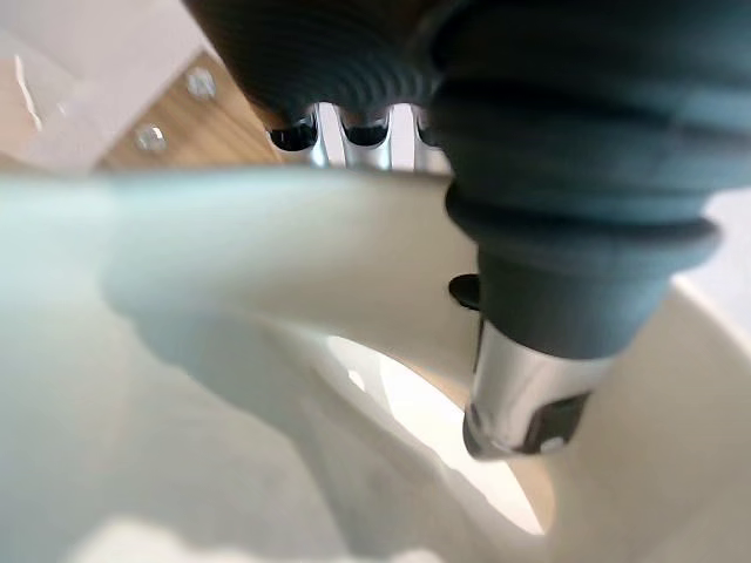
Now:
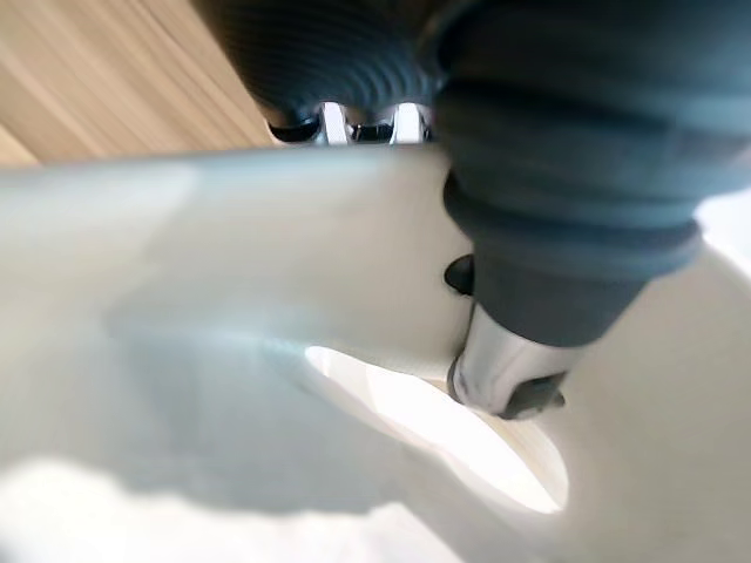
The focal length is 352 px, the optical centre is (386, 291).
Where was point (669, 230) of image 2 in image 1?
on the gripper
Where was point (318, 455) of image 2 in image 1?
out of view
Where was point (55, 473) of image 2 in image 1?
out of view
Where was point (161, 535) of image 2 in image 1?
out of view
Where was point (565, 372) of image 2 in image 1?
on the gripper
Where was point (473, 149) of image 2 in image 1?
on the gripper
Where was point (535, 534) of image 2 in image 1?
out of view
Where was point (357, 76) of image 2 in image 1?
on the gripper
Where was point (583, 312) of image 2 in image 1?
on the gripper
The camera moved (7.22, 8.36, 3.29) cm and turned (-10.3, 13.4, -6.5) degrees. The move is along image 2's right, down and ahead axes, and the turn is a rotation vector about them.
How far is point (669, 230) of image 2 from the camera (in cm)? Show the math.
Same point in image 1: it moves with the camera, so can't triangulate
Estimated depth: about 6.2 cm
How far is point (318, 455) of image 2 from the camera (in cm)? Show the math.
Same point in image 1: out of view, so can't triangulate
Estimated depth: about 15.8 cm
